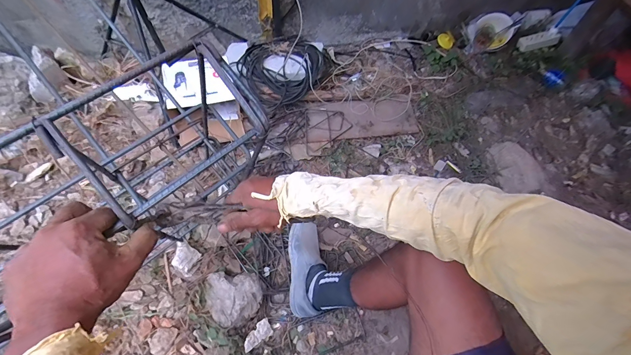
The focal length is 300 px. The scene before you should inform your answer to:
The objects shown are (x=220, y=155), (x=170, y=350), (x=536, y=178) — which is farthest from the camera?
(x=536, y=178)

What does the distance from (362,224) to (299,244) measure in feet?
1.507

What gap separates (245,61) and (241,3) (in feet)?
0.713

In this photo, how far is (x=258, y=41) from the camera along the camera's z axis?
3.938 feet

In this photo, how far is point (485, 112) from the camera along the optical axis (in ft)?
3.805

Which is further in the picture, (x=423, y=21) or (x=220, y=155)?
(x=423, y=21)

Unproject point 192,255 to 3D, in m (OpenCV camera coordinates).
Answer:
(-0.338, 0.215, 0.818)

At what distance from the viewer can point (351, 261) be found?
0.869m

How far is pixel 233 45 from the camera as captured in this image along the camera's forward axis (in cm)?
120.2

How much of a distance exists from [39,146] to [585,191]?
1805 millimetres

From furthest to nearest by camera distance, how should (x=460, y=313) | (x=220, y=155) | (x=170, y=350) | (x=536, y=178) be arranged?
1. (x=536, y=178)
2. (x=170, y=350)
3. (x=460, y=313)
4. (x=220, y=155)

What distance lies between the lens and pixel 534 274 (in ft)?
0.820

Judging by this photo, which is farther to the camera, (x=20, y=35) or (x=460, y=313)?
(x=20, y=35)

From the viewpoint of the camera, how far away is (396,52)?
1300mm

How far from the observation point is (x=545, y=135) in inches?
45.08

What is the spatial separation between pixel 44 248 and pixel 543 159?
137.1cm

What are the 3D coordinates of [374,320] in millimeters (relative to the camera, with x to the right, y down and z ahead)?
(158, 384, 799)

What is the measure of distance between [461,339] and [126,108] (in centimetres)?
118.9

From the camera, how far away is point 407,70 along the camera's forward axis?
1.256 m

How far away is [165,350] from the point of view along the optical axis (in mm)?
720

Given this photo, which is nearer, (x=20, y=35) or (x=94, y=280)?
(x=94, y=280)

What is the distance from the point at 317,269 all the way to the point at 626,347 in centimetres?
62.3

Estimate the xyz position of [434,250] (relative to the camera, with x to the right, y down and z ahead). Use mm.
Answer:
(139, 85, 347)
